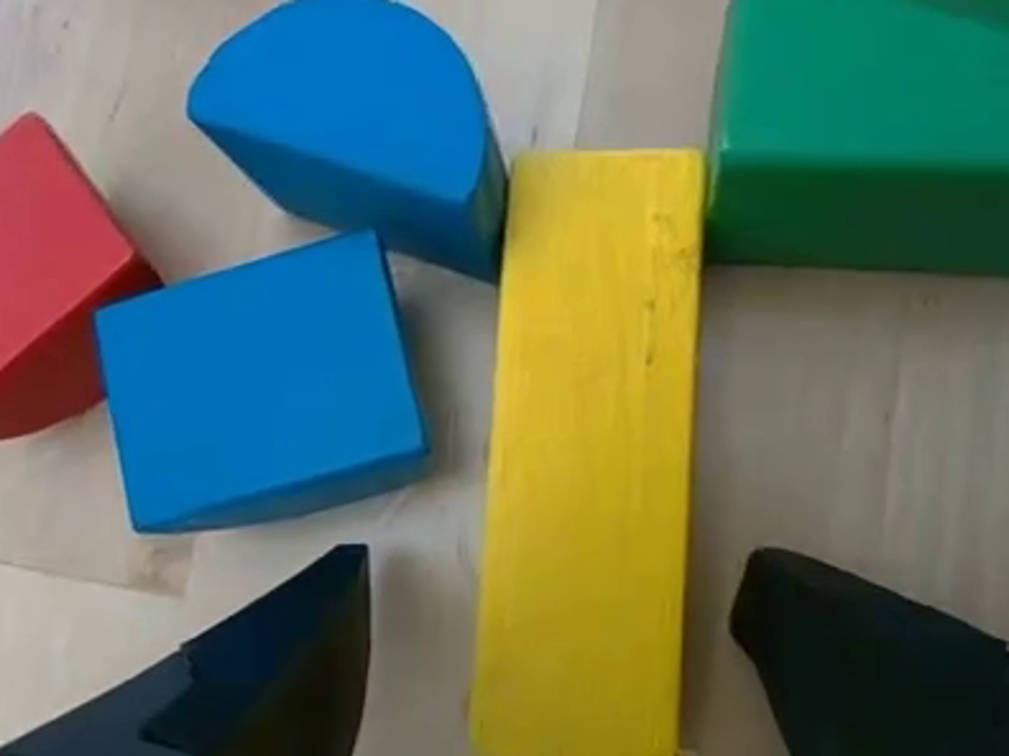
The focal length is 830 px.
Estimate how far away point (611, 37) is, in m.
0.118
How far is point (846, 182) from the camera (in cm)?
8.7
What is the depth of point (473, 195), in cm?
9.1
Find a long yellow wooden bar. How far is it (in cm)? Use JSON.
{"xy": [593, 458], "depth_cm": 9.5}
